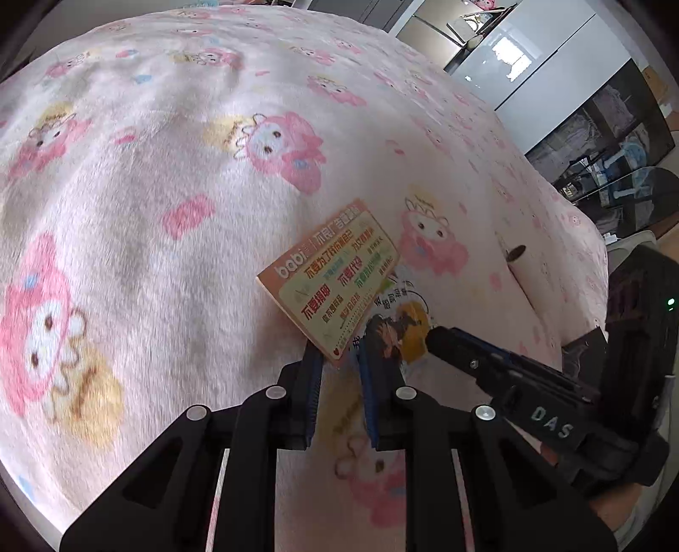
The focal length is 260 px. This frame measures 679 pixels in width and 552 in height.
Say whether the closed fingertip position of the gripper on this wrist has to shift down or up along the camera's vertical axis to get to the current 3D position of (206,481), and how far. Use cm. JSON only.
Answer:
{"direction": "down", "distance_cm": 1.9}

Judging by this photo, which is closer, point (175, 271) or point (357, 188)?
point (175, 271)

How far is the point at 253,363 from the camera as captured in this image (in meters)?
0.102

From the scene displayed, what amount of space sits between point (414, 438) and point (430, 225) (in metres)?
0.197

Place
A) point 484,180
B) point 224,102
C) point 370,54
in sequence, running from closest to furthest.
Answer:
point 224,102 < point 484,180 < point 370,54

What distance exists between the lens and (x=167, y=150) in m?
0.121

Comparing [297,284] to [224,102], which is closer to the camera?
[297,284]

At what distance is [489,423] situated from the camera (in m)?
0.058

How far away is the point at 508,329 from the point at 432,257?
0.131 m

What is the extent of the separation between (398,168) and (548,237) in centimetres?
63.7

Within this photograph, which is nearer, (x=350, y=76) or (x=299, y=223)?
(x=299, y=223)

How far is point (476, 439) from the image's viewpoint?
5.5cm

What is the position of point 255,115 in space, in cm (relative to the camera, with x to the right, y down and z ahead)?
(-6.5, -12.7, 17.0)

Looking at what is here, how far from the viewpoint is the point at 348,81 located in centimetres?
30.0

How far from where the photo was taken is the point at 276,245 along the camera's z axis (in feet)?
0.433

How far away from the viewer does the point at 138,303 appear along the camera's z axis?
85mm

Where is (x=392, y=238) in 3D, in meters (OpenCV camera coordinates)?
(0.040, -0.028, 0.186)

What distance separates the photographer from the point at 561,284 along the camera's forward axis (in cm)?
47.7

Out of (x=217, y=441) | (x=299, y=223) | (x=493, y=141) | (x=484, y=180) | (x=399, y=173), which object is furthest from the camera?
(x=493, y=141)

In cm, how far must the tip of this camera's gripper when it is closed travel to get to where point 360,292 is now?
2.9

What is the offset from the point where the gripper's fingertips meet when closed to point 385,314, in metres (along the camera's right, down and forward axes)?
(0.028, -0.013, 0.019)

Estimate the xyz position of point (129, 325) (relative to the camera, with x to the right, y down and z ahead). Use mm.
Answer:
(-85, 20, 80)

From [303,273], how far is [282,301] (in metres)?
0.018

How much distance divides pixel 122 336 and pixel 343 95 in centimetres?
31.9

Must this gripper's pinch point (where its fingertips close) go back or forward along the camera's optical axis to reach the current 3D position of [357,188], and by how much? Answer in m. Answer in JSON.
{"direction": "forward", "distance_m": 0.054}

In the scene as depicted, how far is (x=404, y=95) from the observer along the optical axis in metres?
0.406

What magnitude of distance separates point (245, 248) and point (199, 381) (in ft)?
0.218
